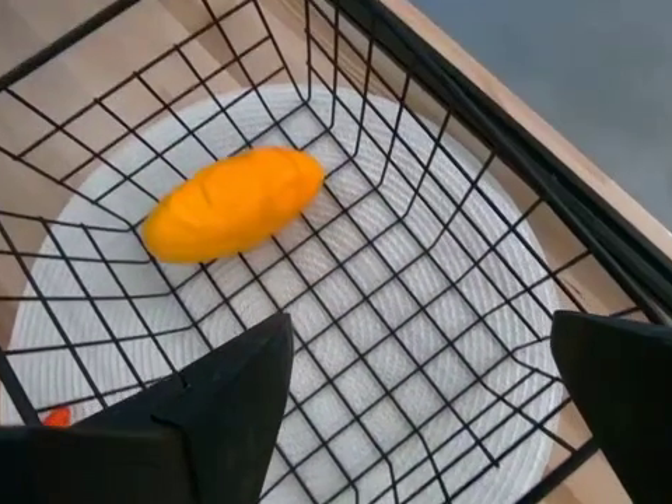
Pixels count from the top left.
[request] What's the z-distance of the spot at 462,248 from the camera? (Unit: m) Tell me briefly.
[reply] I'd estimate 0.291m.
[request] What's the z-distance of the spot at 37,223 from the camera? (Unit: m) Tell me briefly.
[reply] I'd estimate 0.355m.
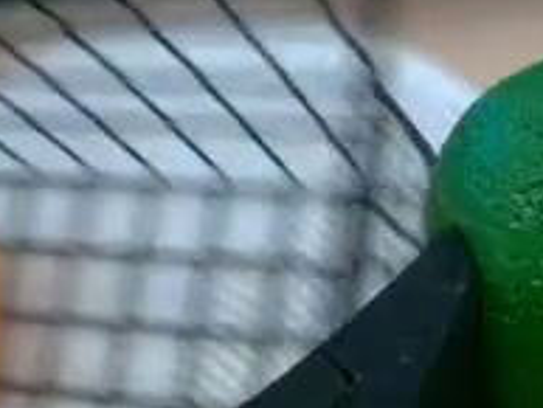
[request] What's the z-distance of the spot at 220,18 from the camera? (Unit: m) Tell me briefly.
[reply] I'd estimate 0.381m.
[request] What's the z-distance of the spot at 263,52 from the camera? (Unit: m) Tell me briefly.
[reply] I'd estimate 0.357m.
